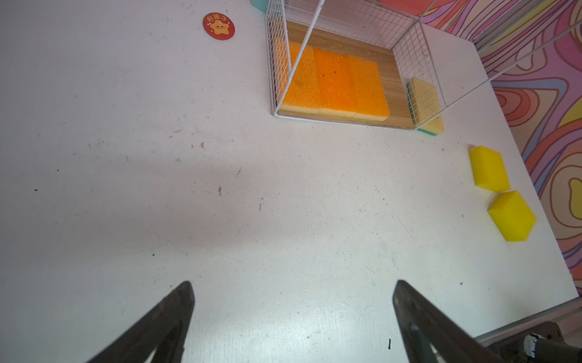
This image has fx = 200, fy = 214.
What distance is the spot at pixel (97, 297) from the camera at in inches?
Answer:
7.9 inches
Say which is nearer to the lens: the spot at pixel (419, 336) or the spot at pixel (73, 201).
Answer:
the spot at pixel (419, 336)
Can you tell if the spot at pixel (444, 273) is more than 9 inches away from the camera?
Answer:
yes
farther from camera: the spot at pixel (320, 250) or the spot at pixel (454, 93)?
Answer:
the spot at pixel (454, 93)
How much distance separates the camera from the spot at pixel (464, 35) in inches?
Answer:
25.8 inches
